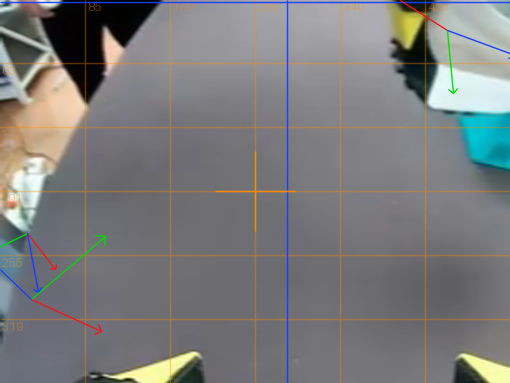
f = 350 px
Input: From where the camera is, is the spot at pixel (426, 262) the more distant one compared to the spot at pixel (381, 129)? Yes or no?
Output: No.
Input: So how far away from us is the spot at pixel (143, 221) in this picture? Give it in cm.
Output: 43.0 cm.
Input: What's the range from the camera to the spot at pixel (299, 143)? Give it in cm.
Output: 49.2 cm.
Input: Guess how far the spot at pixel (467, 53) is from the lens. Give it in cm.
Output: 19.0 cm.
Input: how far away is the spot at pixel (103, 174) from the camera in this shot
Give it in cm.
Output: 47.3 cm.
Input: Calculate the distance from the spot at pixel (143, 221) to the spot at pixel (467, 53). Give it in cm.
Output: 39.1 cm.
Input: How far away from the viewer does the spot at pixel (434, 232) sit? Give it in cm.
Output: 40.8 cm.
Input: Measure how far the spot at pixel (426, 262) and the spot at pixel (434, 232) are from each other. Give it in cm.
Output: 4.7 cm.
